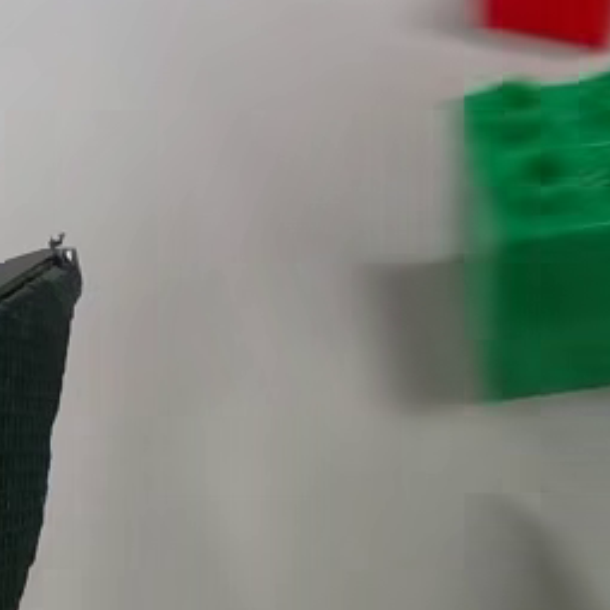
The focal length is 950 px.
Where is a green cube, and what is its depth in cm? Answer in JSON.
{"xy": [589, 199], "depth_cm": 13.0}
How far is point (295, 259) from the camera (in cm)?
17.3
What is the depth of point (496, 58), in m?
0.219
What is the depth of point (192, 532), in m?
0.134
